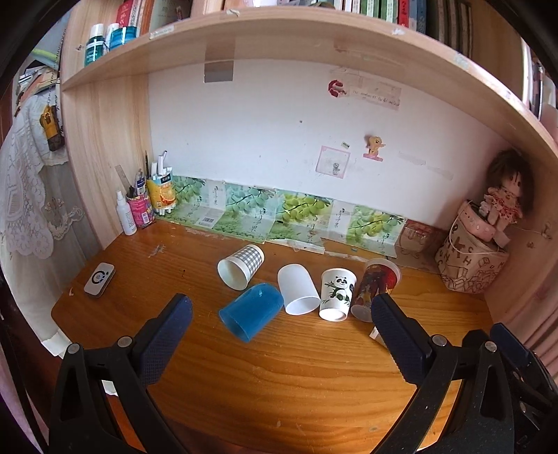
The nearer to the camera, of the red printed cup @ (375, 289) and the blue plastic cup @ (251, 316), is the blue plastic cup.
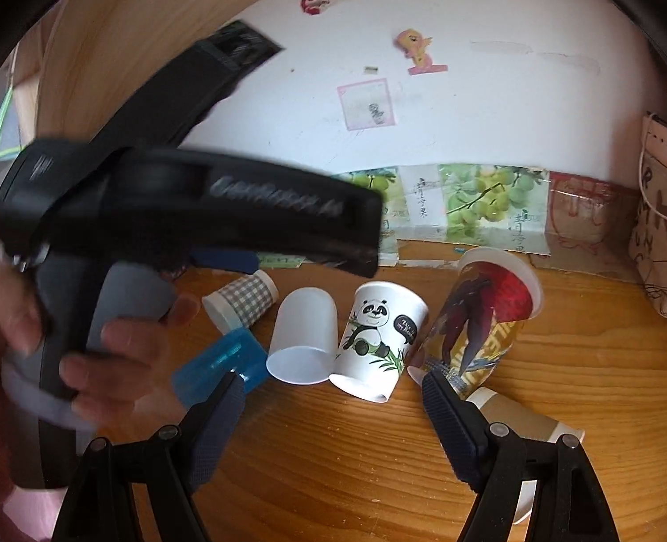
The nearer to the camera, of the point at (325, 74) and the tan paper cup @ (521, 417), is the tan paper cup @ (521, 417).
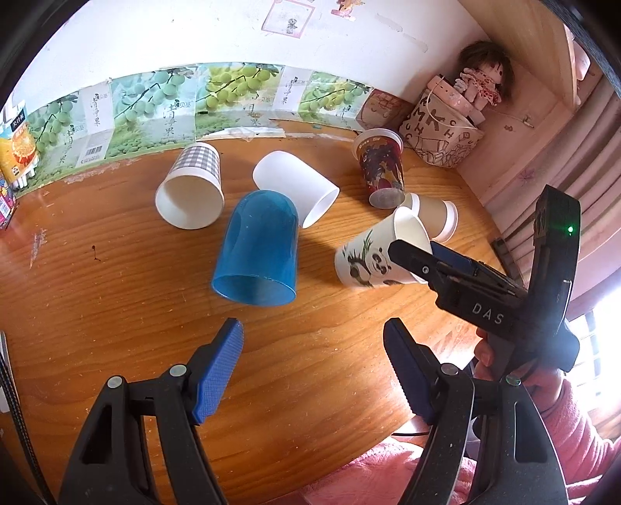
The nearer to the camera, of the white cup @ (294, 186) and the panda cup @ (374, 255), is the panda cup.
